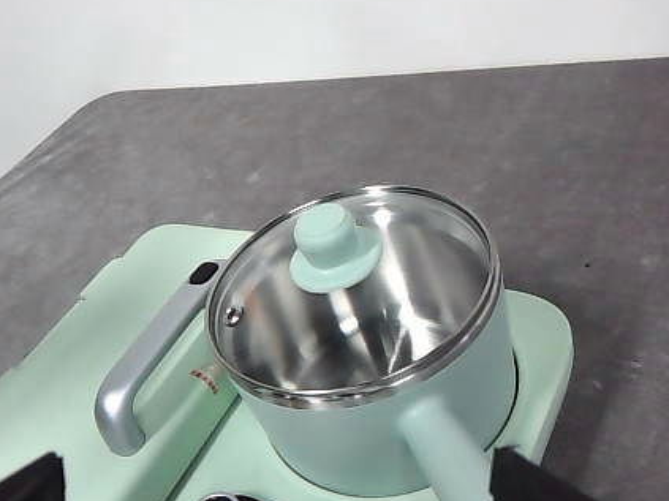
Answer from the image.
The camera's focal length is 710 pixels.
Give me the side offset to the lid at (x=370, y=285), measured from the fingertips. Best guess: 45mm right.
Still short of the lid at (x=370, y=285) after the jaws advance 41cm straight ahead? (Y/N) N
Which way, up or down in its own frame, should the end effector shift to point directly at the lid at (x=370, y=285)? Move down.
